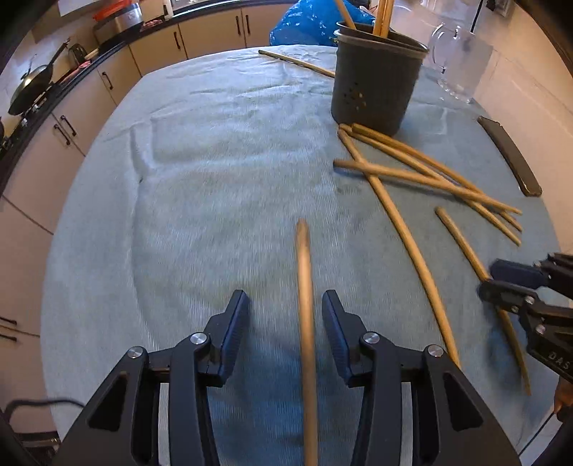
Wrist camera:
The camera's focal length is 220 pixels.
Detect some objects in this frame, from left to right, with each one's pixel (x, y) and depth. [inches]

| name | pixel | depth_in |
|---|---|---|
| wooden stick | [306, 322] | 4.7 |
| wooden stick | [359, 129] | 6.8 |
| dark gray plastic cup | [375, 80] | 5.1 |
| wooden stick | [402, 156] | 6.6 |

